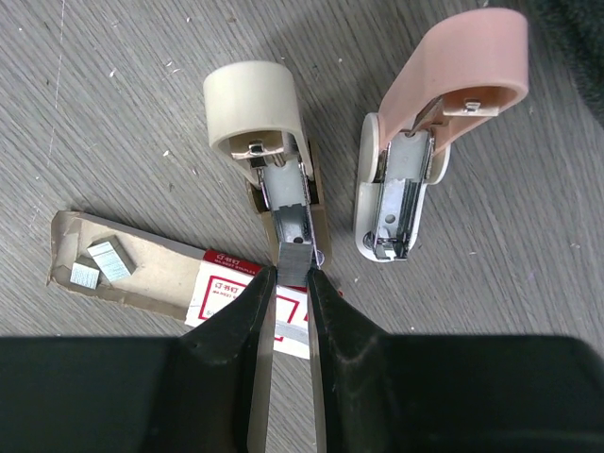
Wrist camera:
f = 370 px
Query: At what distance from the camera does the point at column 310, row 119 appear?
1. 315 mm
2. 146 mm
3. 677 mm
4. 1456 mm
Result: 2.
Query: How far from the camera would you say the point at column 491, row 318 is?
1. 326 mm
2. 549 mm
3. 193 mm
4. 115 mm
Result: 3.
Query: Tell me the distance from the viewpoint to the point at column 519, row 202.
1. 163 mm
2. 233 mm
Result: 1.
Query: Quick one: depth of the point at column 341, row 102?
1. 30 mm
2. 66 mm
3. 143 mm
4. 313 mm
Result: 3.
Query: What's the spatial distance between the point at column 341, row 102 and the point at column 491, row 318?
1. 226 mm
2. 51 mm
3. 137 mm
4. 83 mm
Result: 3.
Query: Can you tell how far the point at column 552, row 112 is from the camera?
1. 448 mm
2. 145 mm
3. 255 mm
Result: 2.
